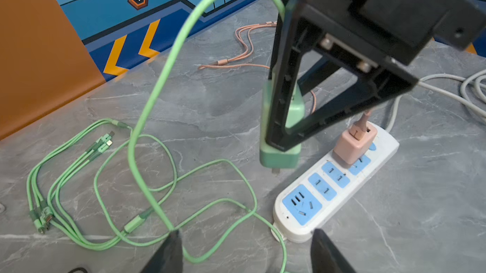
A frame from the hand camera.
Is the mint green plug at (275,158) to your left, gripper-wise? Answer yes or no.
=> No
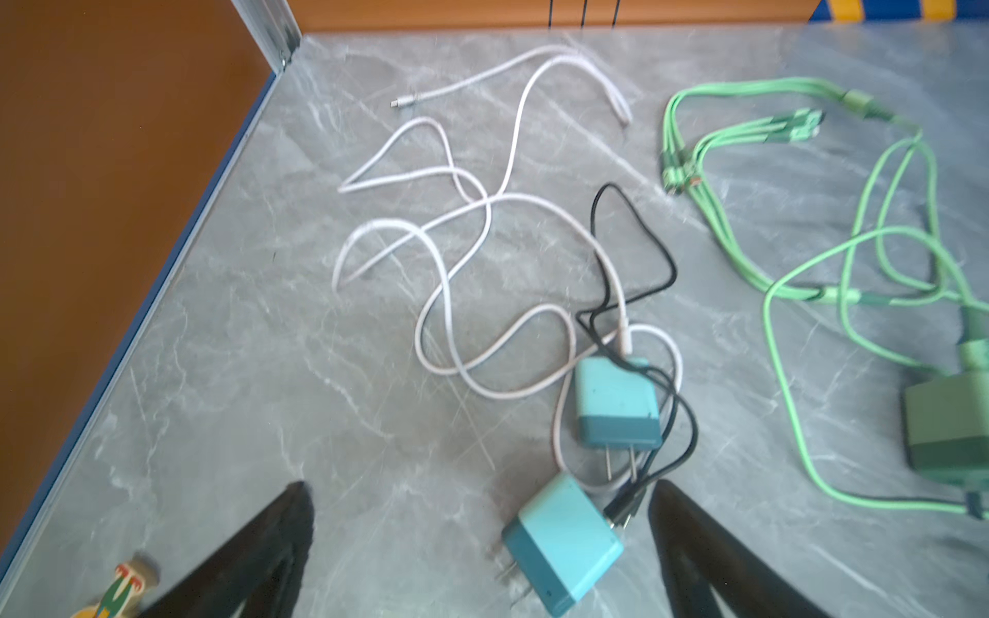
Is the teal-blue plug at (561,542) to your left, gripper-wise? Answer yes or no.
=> No
